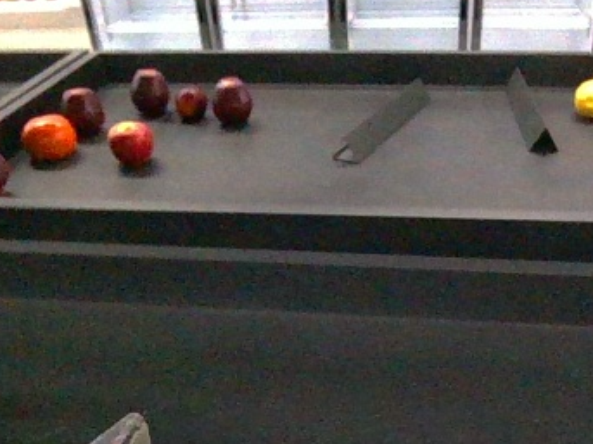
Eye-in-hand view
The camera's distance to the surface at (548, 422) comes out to 60.9 centimetres.
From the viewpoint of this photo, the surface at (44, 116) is 120.1 centimetres away.
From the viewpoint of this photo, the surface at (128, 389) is 70.8 centimetres away.
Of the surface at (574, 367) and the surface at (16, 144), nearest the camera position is the surface at (574, 367).
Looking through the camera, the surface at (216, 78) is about 148.3 centimetres away.
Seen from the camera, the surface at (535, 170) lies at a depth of 102.5 centimetres.
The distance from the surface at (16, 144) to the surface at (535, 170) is 85.0 centimetres.
